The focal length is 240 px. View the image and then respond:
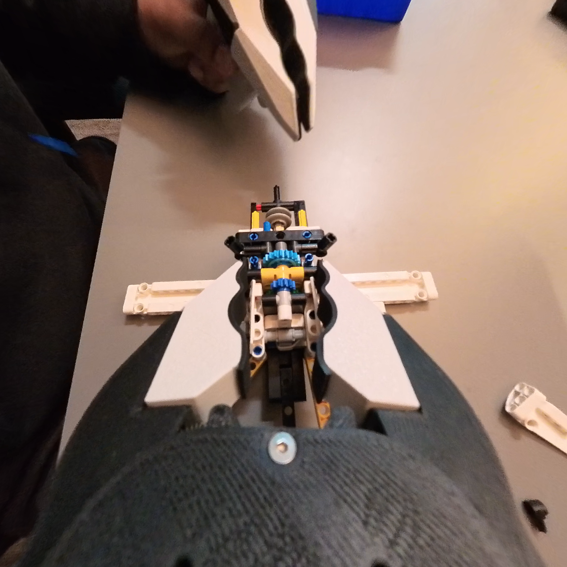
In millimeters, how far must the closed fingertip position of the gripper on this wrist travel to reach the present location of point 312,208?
82

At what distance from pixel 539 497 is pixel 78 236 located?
1.338 feet

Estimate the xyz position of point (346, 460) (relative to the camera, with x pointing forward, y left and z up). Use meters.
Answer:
(0.048, -0.013, -0.036)

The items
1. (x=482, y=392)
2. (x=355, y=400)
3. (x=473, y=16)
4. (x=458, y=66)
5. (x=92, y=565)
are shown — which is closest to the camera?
(x=92, y=565)

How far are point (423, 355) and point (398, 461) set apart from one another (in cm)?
3.7

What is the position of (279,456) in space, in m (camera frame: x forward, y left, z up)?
(0.053, 0.001, -0.038)

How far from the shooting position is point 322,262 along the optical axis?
128mm

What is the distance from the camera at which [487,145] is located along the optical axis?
230mm

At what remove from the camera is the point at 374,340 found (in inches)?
3.17

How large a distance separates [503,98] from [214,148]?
30.0 cm

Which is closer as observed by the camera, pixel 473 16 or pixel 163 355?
pixel 163 355

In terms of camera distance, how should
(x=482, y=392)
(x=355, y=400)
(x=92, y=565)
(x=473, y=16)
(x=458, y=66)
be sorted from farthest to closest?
(x=473, y=16) → (x=458, y=66) → (x=482, y=392) → (x=355, y=400) → (x=92, y=565)

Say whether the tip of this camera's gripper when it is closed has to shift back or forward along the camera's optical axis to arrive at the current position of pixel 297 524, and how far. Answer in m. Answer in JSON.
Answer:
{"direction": "back", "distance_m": 0.112}

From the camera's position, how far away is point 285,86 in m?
0.148

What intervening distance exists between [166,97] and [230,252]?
0.614 feet

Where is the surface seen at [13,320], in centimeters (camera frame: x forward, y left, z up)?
(17.8, 20.3, -2.8)

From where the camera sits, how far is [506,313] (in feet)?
0.610

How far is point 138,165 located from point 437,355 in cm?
30.1

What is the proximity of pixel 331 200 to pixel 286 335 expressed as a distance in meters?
0.138

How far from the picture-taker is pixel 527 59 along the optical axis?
10.30 inches

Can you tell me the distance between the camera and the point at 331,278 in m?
0.113

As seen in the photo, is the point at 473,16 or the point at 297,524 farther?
the point at 473,16

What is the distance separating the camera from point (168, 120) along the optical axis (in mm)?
236

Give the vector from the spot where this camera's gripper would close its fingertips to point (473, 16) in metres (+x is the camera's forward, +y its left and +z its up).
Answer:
(0.128, -0.224, 0.300)

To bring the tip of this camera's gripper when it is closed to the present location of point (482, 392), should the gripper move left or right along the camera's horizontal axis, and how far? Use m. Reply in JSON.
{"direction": "right", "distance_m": 0.142}

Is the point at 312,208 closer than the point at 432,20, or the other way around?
the point at 312,208

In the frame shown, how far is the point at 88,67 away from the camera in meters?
0.236
